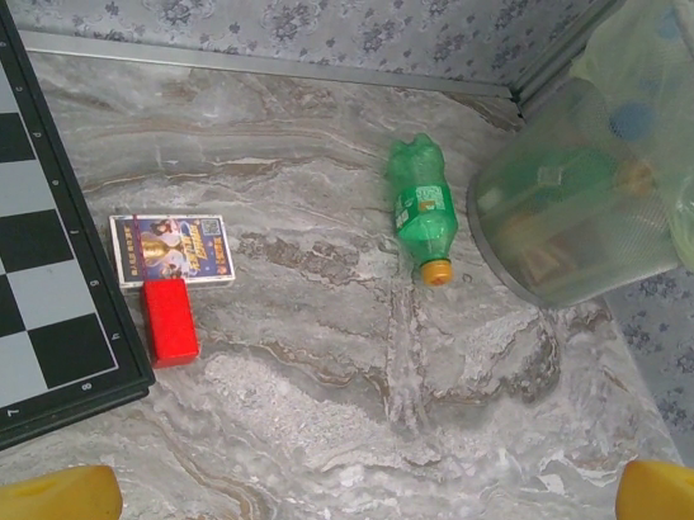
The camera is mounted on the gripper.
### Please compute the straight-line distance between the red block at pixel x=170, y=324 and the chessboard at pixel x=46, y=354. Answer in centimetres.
Approx. 8.0 cm.

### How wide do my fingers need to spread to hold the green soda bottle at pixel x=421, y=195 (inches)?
Approx. 2.3 in.

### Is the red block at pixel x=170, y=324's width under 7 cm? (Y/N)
Y.

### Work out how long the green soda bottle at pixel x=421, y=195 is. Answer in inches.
Approx. 6.1 in.

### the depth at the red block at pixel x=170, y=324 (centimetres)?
Approx. 35.8 cm.

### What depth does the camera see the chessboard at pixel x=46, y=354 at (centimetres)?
Approx. 30.4 cm.

